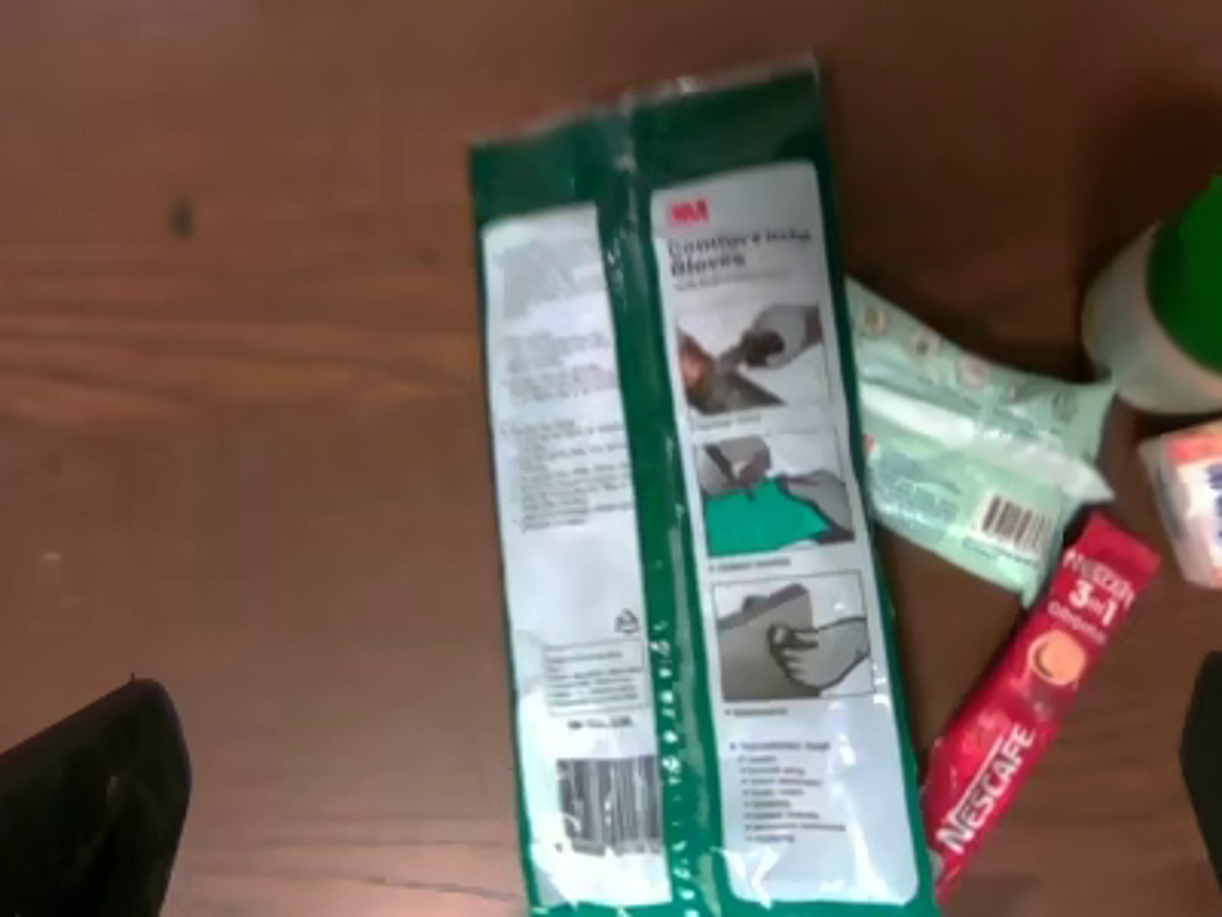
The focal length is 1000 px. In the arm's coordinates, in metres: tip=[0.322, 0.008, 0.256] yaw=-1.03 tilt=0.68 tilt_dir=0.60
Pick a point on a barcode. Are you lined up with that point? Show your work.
Barcode: pixel (606, 790)
Going straight down, the gripper lands at: (702, 681)
Error right in the picture ≈ -0.033 m
Error up in the picture ≈ -0.035 m
Picture right, in the arm's axes = (cos(yaw), sin(yaw)) = (cos(-1.03), sin(-1.03)) = (0.515, -0.857)
Picture up, in the arm's axes = (-sin(yaw), cos(yaw)) = (0.857, 0.515)
Move = error right × picture right + error up × picture up = -0.033 × (0.515, -0.857) + (-0.035) × (0.857, 0.515) = (-0.047, 0.010) m
New position = tip + move = (0.322, 0.008) + (-0.047, 0.010) = (0.275, 0.018) m
Distance to move = √((-0.047)² + 0.010²) = 0.048 m
Lined up (within 0.02 m)? 0.048 ≥ 0.02, so no
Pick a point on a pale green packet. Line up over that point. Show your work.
Pale green packet: pixel (982, 432)
Going straight down, the gripper lands at: (702, 681)
Error right in the picture ≈ 0.095 m
Error up in the picture ≈ 0.083 m
Picture right, in the arm's axes = (cos(yaw), sin(yaw)) = (cos(-1.03), sin(-1.03)) = (0.515, -0.857)
Picture up, in the arm's axes = (-sin(yaw), cos(yaw)) = (0.857, 0.515)
Move = error right × picture right + error up × picture up = 0.095 × (0.515, -0.857) + 0.083 × (0.857, 0.515) = (0.120, -0.039) m
New position = tip + move = (0.322, 0.008) + (0.120, -0.039) = (0.442, -0.031) m
Distance to move = √(0.120² + (-0.039)²) = 0.126 m
Lined up before the move (within 0.02 m)? 0.126 ≥ 0.02, so no
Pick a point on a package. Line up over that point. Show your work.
Package: pixel (716, 765)
Going straight down, the gripper lands at: (702, 681)
Error right in the picture ≈ 0.004 m
Error up in the picture ≈ -0.027 m
Picture right, in the arm's axes = (cos(yaw), sin(yaw)) = (cos(-1.03), sin(-1.03)) = (0.515, -0.857)
Picture up, in the arm's axes = (-sin(yaw), cos(yaw)) = (0.857, 0.515)
Move = error right × picture right + error up × picture up = 0.004 × (0.515, -0.857) + (-0.027) × (0.857, 0.515) = (-0.021, -0.017) m
New position = tip + move = (0.322, 0.008) + (-0.021, -0.017) = (0.301, -0.009) m
Distance to move = √((-0.021)² + (-0.017)²) = 0.027 m
Lined up before the move (within 0.02 m)? 0.027 ≥ 0.02, so no
